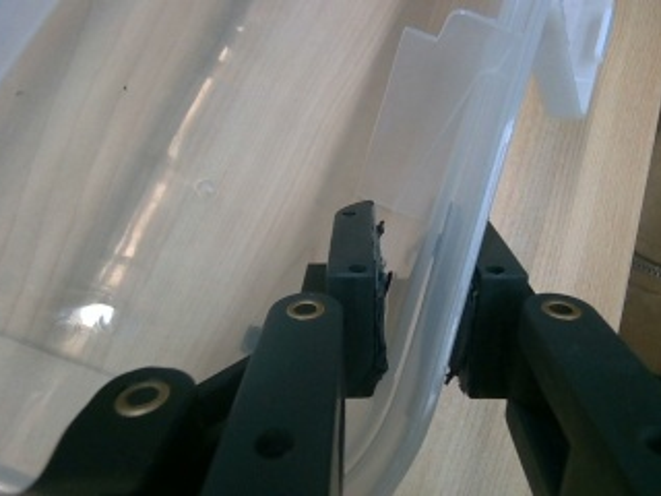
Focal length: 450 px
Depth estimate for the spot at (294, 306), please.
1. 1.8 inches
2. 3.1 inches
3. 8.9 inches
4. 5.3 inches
2
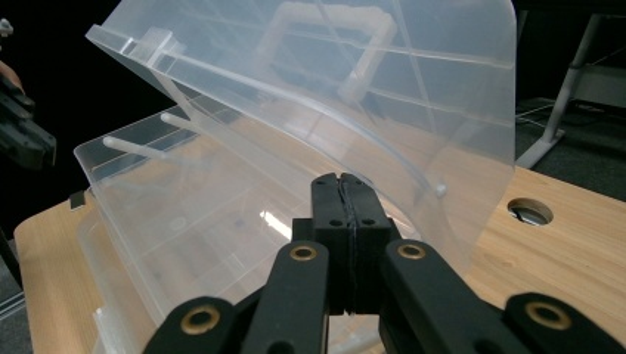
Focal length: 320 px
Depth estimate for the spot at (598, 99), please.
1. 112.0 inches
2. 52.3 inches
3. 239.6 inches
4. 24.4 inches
2
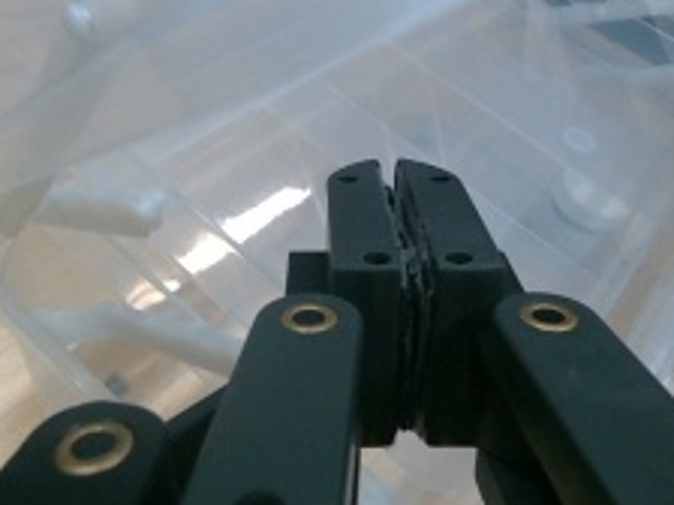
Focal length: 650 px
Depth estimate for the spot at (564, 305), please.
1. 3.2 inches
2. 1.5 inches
1
